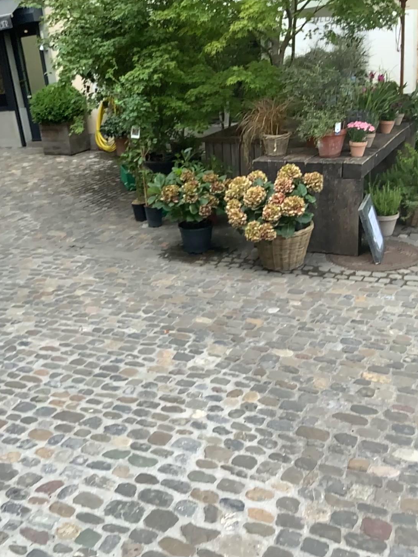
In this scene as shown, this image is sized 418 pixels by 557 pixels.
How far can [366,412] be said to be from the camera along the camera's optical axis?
9.14 feet

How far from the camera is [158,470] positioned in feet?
8.07

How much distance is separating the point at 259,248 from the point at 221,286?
0.50 meters

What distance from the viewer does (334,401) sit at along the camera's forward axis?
9.50 ft

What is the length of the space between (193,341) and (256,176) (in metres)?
1.68

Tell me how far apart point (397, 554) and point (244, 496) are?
563mm

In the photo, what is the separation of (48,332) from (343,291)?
1.99 metres

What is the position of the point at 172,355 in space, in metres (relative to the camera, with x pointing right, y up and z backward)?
(-0.20, -0.43, -3.44)

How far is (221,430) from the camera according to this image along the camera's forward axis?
271 cm

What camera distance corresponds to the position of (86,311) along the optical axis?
13.7ft

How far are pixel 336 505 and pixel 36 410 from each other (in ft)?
4.89

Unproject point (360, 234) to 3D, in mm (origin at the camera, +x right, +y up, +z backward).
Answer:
(1200, 353, -4941)

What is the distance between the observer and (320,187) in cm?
490

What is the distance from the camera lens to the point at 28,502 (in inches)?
91.2

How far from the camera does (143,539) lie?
6.90ft

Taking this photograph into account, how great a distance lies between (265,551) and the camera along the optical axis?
2033mm

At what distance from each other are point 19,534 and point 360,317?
2393 mm

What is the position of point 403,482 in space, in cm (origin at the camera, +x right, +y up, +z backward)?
(73, -76, -233)
